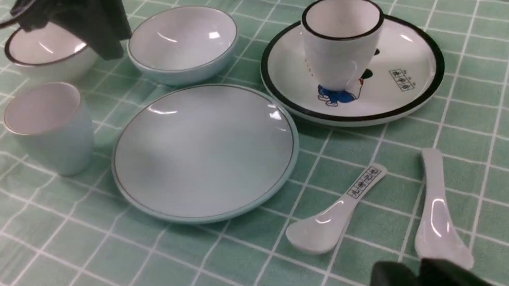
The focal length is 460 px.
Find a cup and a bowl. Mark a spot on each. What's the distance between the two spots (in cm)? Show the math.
Cup: pixel (341, 21), depth ≈ 47.2 cm
Bowl: pixel (182, 42), depth ≈ 58.1 cm
Gap in the image plane ≈ 17.5 cm
Depth gap = 58.1 - 47.2 = 10.9 cm
Total distance = √(gap in the image plane² + depth gap²) = √(17.5² + 10.9²) = 20.6 cm
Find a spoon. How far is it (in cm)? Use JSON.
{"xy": [314, 233], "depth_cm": 38.1}
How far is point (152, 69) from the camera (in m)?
0.51
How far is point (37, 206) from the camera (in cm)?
45.0
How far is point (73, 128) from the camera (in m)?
0.42
